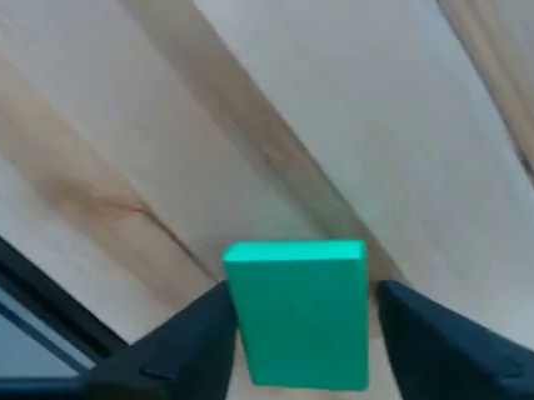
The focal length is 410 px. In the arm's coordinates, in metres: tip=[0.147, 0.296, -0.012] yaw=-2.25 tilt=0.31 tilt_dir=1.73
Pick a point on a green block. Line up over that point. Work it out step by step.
Green block: at (295, 280)
Where the gripper would land: (316, 295)
Gap right in the image: about -0.003 m
Gap up in the image: about 0.018 m
Image right, in the arm's axes = (cos(yaw), sin(yaw)) = (cos(-2.25), sin(-2.25)) = (-0.628, -0.778)
Image up, in the arm's axes = (-sin(yaw), cos(yaw)) = (0.778, -0.628)
Move = gap right * image right + gap up * image up = -0.003 * (-0.628, -0.778) + 0.018 * (0.778, -0.628) = (0.016, -0.009) m
Goal = tip + move = (0.147, 0.296) + (0.016, -0.009) = (0.163, 0.287) m
Length of the move = sqrt(0.016^2 + (-0.009)^2) = 0.018 m
Lined up to begin with (within 0.02 m)? 0.018 < 0.02, so yes
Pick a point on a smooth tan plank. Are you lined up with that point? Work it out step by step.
Smooth tan plank: at (362, 70)
Where the gripper would land: (316, 295)
Gap right in the image: about 0.006 m
Gap up in the image: about 0.058 m
Image right, in the arm's axes = (cos(yaw), sin(yaw)) = (cos(-2.25), sin(-2.25)) = (-0.628, -0.778)
Image up, in the arm's axes = (-sin(yaw), cos(yaw)) = (0.778, -0.628)
Move = gap right * image right + gap up * image up = 0.006 * (-0.628, -0.778) + 0.058 * (0.778, -0.628) = (0.041, -0.041) m
Goal = tip + move = (0.147, 0.296) + (0.041, -0.041) = (0.188, 0.255) m
Length of the move = sqrt(0.041^2 + (-0.041)^2) = 0.058 m
Lined up (within 0.02 m)? 0.058 >= 0.02, so no
